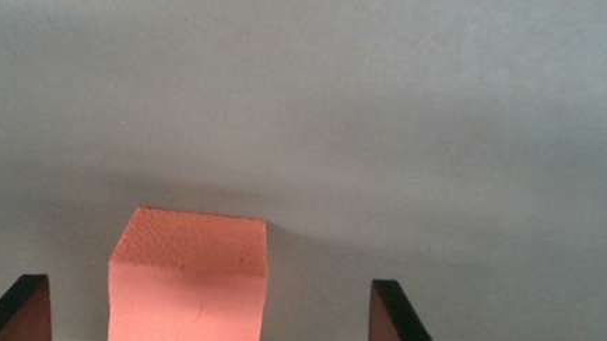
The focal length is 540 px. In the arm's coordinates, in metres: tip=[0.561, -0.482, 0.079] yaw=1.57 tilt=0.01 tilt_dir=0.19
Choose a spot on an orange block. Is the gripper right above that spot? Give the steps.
Orange block: pixel (188, 316)
Where the gripper would land: (215, 273)
Offset right in the picture ≈ -0.010 m
Offset up in the picture ≈ -0.014 m
Picture right, in the arm's axes = (cos(yaw), sin(yaw)) = (cos(1.57), sin(1.57)) = (0.001, 1.000)
Picture up, in the arm's axes = (-sin(yaw), cos(yaw)) = (-1.000, 0.001)
Move = offset right × picture right + offset up × picture up = -0.010 × (0.001, 1.000) + (-0.014) × (-1.000, 0.001) = (0.014, -0.010) m
Target = tip + move = (0.561, -0.482) + (0.014, -0.010) = (0.575, -0.492) m
Length of the move = √(0.014² + (-0.010)²) = 0.017 m
Lined up (within 0.02 m)? 0.017 < 0.02, so yes
